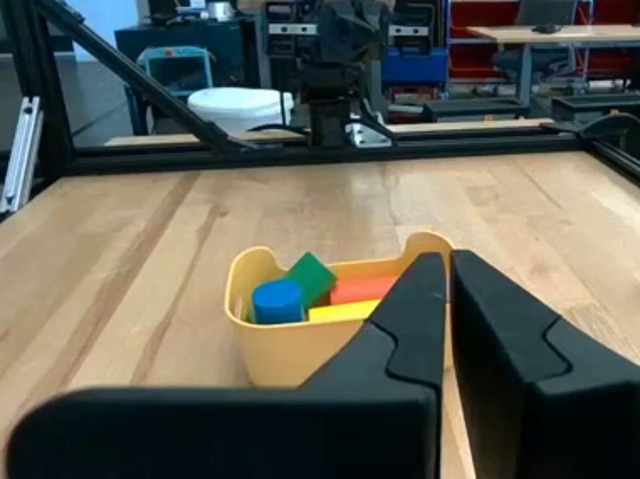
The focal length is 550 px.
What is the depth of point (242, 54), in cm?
249.0
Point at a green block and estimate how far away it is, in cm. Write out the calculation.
Position in the image: (314, 278)
Edges: (294, 265), (324, 294)
Span in the image = √((324 − 294)² + (294 − 265)²) = 42 px
True span ≈ 2.9 cm
Depth = focal length × true span ÷ span in the image = 550 × 2.9 ÷ 42 = 38.0 cm
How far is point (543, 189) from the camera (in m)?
0.647
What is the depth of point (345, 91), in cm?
72.0
